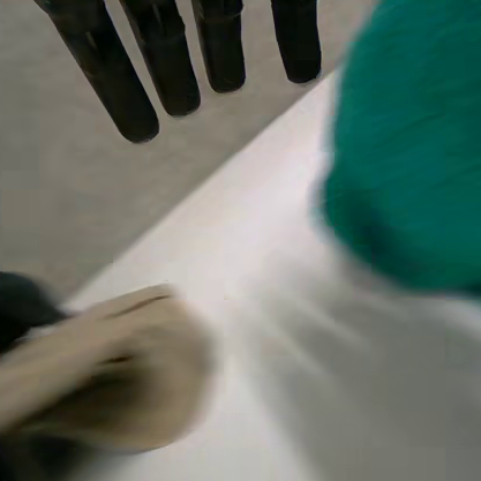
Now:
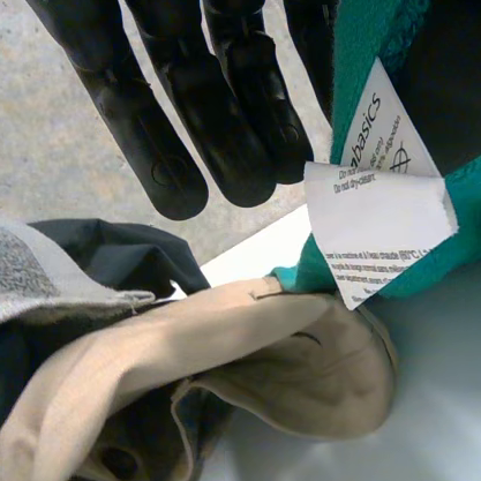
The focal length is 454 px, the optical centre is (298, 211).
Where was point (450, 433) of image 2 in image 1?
[244, 420]
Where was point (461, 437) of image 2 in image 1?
[251, 423]
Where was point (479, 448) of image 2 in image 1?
[260, 429]
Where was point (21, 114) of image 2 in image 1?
out of view
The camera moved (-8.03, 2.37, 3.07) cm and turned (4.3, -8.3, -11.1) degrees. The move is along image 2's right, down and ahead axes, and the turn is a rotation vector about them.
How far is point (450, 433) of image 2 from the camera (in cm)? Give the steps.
In image 1: (244, 420)
Lens distortion: small
Without the rotation = (244, 420) rotated by (-4.3, 8.3, 11.1) degrees = (265, 451)
Disparity in x = 265 - 450 = -185 px
Pixels from centre = 265 - 298 = -33 px
Depth = (focal length × move right - pixels from centre × move ahead) / disparity = (454 × (-8.03) - (-33) × 3.07) / (-185) = (-3645.62 - (-101.31)) / (-185) = -3544.31 / (-185) = 19.2 cm
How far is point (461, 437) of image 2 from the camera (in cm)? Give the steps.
In image 1: (251, 423)
Lens distortion: small
Without the rotation = (251, 423) rotated by (-4.3, 8.3, 11.1) degrees = (272, 456)
Disparity in x = 272 - 461 = -189 px
Pixels from centre = 272 - 298 = -26 px
Depth = (focal length × move right - pixels from centre × move ahead) / disparity = (454 × (-8.03) - (-26) × 3.07) / (-189) = (-3645.62 - (-79.82)) / (-189) = -3565.8 / (-189) = 18.9 cm
